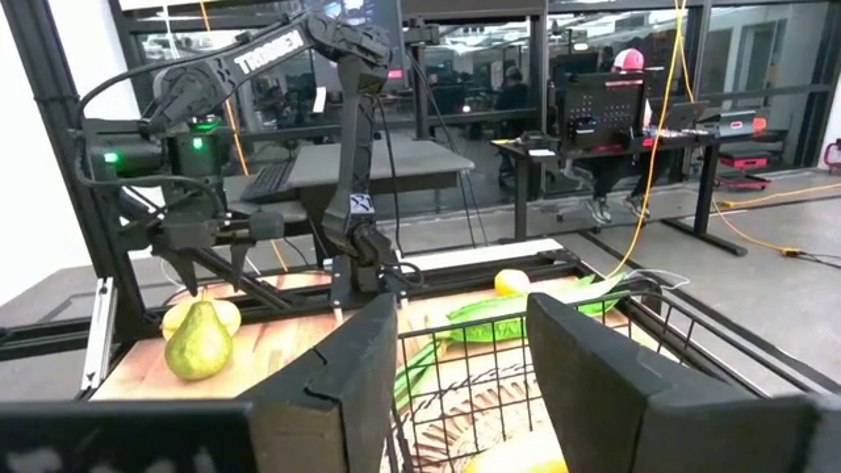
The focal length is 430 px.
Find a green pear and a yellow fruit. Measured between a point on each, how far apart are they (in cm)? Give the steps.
Green pear: pixel (200, 346), depth ≈ 51.8 cm
Yellow fruit: pixel (513, 283), depth ≈ 65.5 cm
Offset across the image ≈ 41.4 cm
Depth offset = 65.5 - 51.8 = 13.7 cm
Total distance = √(offset across the image² + depth offset²) = √(41.4² + 13.7²) = 43.6 cm
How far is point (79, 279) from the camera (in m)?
2.715
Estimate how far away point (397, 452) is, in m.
0.406
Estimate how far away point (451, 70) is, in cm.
345.6
